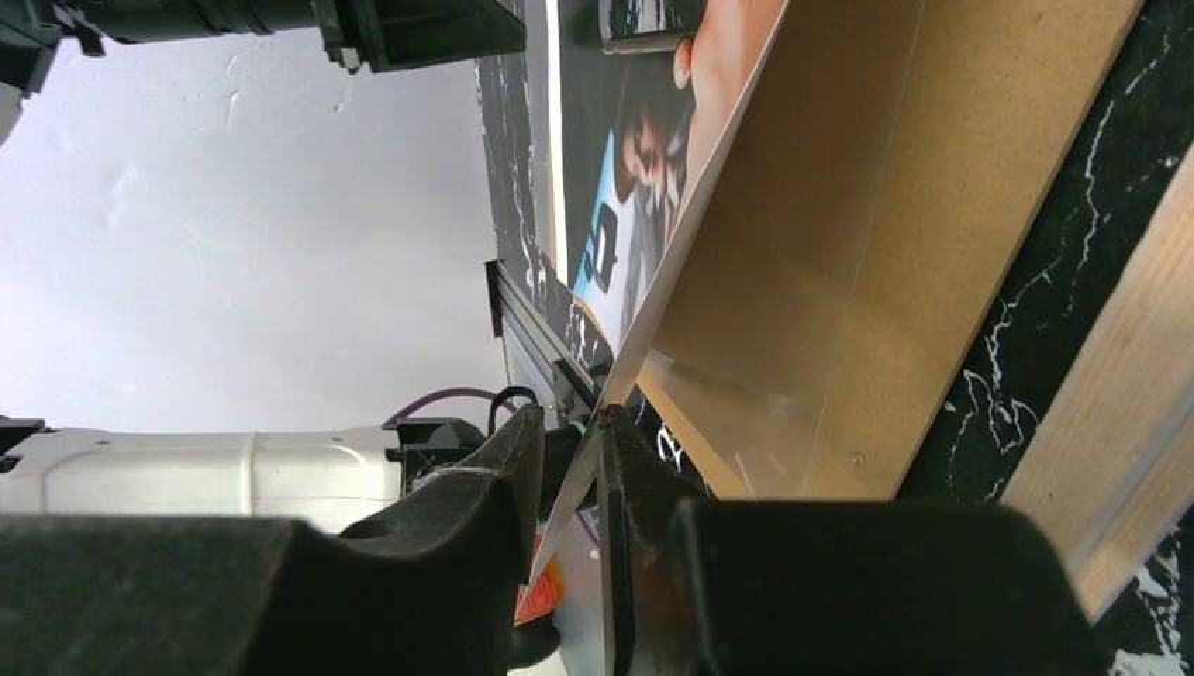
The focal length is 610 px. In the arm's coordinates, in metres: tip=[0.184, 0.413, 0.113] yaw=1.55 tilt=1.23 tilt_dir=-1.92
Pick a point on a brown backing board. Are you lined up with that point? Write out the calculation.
Brown backing board: at (797, 331)
Going straight down, the gripper lands at: (862, 345)
Error right in the picture ≈ -0.026 m
Error up in the picture ≈ -0.011 m (as if seen from straight overhead; perspective puts the point's pixel above the landing spot)
Picture right, in the arm's axes = (cos(yaw), sin(yaw)) = (cos(1.55), sin(1.55)) = (0.021, 1.000)
Picture up, in the arm's axes = (-sin(yaw), cos(yaw)) = (-1.000, 0.021)
Move = error right × picture right + error up × picture up = -0.026 × (0.021, 1.000) + (-0.011) × (-1.000, 0.021) = (0.010, -0.026) m
Target = tip + move = (0.184, 0.413) + (0.010, -0.026) = (0.194, 0.387) m
Distance to move = √(0.010² + (-0.026)²) = 0.028 m
Lined up (within 0.02 m)? 0.028 ≥ 0.02, so no
